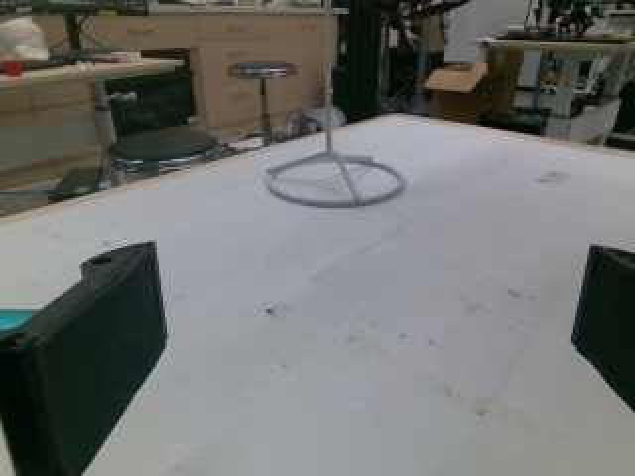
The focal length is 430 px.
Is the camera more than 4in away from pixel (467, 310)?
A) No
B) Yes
B) Yes
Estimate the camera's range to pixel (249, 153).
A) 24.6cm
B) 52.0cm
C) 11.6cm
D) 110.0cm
B) 52.0cm
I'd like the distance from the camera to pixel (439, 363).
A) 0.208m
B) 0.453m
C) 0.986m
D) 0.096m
A) 0.208m
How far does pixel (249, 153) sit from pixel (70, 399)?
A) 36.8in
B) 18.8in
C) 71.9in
B) 18.8in
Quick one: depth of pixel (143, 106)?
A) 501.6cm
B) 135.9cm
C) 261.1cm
C) 261.1cm
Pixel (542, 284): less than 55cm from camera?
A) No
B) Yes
B) Yes
